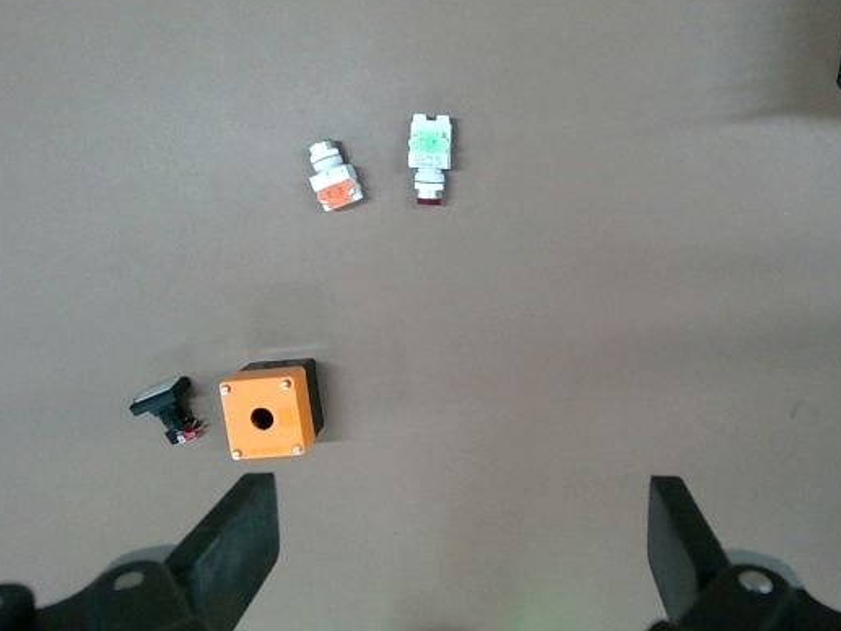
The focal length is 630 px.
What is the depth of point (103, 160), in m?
0.613
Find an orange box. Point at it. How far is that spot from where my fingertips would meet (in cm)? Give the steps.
Where the fingertips would meet: at (463, 511), depth ≈ 16.4 cm
Orange box: at (272, 400), depth ≈ 58.3 cm
Ahead = object depth − fingertip depth = 58.3 − 16.4 = 41.9 cm
Right of the fingertips ≈ -20.3 cm
Down from the fingertips ≈ 5.6 cm
Total distance = √(ahead² + right² + down²) = √(41.9² + (-20.3)² + 5.6²) = 46.9 cm
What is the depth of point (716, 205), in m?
0.612
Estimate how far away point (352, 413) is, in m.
0.650
